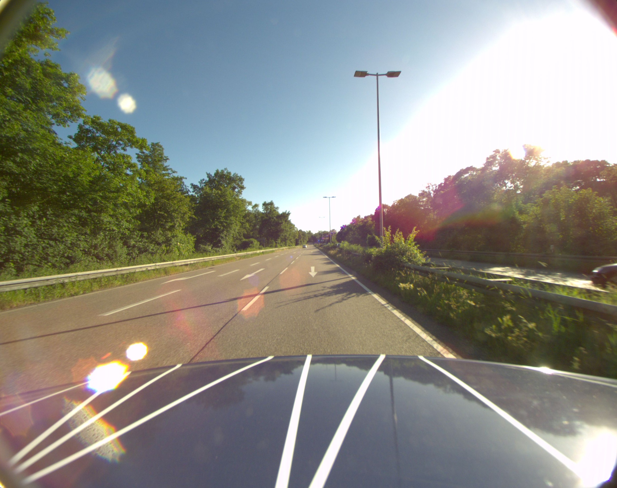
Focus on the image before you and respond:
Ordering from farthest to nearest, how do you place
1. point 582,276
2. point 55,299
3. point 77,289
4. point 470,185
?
1. point 470,185
2. point 582,276
3. point 77,289
4. point 55,299

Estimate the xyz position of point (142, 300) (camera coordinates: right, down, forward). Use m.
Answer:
(-5.62, 1.81, 7.30)

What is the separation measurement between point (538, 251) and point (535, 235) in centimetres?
138

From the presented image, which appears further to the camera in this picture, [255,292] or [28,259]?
[28,259]

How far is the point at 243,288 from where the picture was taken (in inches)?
336

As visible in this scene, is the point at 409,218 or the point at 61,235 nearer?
the point at 61,235

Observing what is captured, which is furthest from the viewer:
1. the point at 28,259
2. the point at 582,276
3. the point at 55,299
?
the point at 582,276

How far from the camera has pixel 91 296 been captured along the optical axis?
8.27 meters

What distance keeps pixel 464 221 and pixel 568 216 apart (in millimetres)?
6918

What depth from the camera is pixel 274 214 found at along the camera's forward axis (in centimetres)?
6224

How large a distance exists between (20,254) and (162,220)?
9068 millimetres

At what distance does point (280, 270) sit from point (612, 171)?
57.7m

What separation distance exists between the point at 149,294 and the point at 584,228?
26535 millimetres

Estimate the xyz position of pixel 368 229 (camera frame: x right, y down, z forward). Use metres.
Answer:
(19.25, -5.41, 70.72)

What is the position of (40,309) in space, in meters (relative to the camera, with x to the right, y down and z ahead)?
(-8.30, 1.93, 6.68)

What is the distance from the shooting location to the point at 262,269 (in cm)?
1521

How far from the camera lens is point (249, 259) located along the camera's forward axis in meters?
28.0

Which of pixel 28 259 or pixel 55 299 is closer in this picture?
pixel 55 299

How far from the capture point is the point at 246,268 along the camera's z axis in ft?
54.3

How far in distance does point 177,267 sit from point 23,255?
6.20 metres

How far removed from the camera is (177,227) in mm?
21031

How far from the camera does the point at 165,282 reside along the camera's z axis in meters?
11.5

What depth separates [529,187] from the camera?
4167 centimetres
